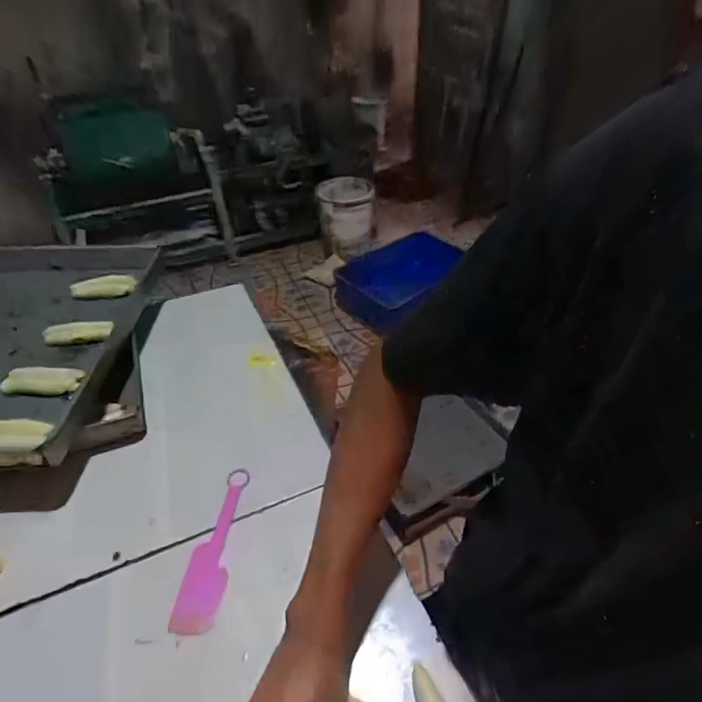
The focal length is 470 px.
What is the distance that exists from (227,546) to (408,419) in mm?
252

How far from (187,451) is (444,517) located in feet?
3.14

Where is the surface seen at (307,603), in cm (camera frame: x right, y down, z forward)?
(-3.7, 21.2, 39.5)

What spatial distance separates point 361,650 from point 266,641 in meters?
0.09

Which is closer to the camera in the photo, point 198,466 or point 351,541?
point 351,541

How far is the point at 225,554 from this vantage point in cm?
51.1

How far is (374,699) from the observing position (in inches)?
16.46

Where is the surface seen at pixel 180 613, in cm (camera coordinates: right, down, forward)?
(-17.1, 26.4, 47.4)

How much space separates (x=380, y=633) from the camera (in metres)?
0.45

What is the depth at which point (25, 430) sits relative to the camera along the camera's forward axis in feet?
1.88

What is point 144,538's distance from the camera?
76.1 cm

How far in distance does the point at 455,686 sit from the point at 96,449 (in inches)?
19.43

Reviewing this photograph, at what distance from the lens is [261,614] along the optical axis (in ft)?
1.54

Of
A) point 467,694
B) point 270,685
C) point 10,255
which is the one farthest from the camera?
point 10,255

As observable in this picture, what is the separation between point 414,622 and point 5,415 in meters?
0.58

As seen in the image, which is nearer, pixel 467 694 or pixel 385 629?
pixel 467 694

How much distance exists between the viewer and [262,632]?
1.500ft

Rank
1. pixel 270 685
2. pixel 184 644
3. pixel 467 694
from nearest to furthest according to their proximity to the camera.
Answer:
1. pixel 270 685
2. pixel 467 694
3. pixel 184 644

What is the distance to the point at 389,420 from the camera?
0.44m

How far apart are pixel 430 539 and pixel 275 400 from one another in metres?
0.90

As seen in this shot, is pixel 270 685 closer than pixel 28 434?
Yes

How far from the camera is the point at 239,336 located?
1011mm

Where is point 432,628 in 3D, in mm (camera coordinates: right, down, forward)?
(79, 268, 455)
